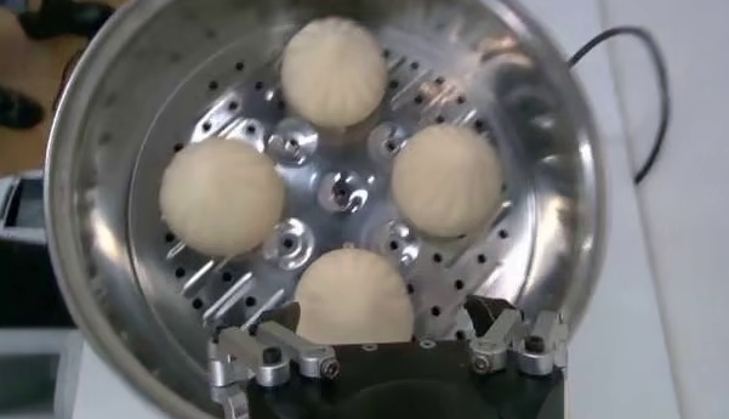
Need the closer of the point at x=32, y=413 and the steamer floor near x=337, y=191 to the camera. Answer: the steamer floor near x=337, y=191
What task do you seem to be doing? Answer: I seem to be placing buns in a metal steamer or picking them up from it.
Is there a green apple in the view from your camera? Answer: No, there isn't.
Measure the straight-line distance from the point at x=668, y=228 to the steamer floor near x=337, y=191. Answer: ~41.6 cm
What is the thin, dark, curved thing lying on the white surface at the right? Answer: A black cable
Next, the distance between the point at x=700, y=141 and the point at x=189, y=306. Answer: ~54.1 cm
